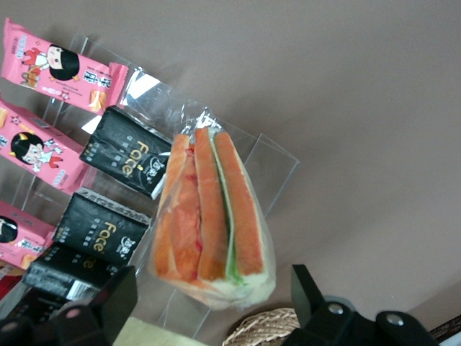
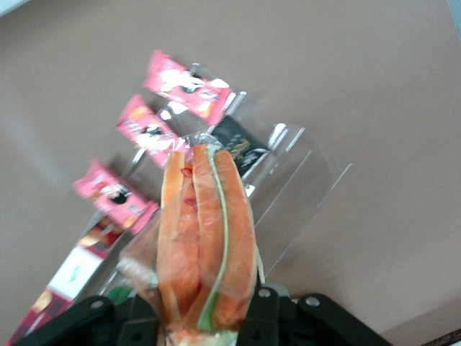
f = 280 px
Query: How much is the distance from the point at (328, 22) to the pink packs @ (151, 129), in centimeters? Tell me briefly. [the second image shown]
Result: It's about 32.7 cm.
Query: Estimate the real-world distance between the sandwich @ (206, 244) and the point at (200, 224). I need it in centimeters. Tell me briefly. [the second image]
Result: About 1.1 cm.
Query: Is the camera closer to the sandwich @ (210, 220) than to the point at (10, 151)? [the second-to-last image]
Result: Yes.
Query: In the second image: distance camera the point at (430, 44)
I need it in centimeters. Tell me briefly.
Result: 44.9 cm from the camera.
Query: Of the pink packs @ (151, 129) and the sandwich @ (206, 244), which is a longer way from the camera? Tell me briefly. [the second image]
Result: The farther one is the pink packs.
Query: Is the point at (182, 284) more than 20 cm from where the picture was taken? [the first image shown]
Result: No.
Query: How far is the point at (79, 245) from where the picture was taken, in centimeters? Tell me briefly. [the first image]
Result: About 25.5 cm from the camera.
